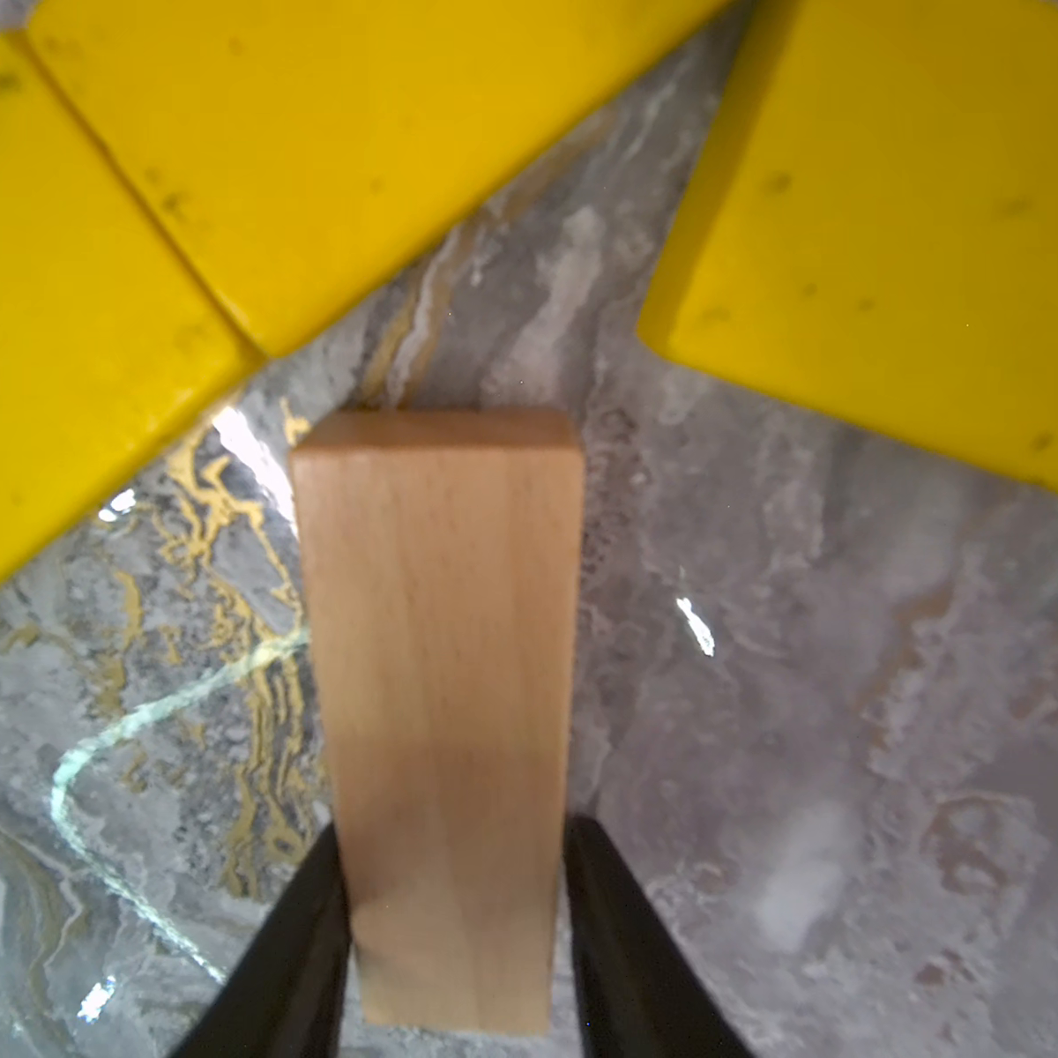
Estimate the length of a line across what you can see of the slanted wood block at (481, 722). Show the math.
Real size ≈ 2.8 cm
Edges: (323, 722), (568, 722)
Size in pixels = 568 - 323 = 245 px
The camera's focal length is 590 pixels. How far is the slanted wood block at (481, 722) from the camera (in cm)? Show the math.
Distance from the camera = focal length * real size / size in pixels = 590 * 2.8 / 245 = 6.7 cm
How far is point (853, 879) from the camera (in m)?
0.095
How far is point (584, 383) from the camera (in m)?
0.067
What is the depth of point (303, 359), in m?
0.068
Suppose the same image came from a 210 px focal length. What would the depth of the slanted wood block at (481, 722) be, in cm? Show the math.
Distance from the camera = focal length * real size / size in pixels = 210 * 2.8 / 245 = 2.4 cm
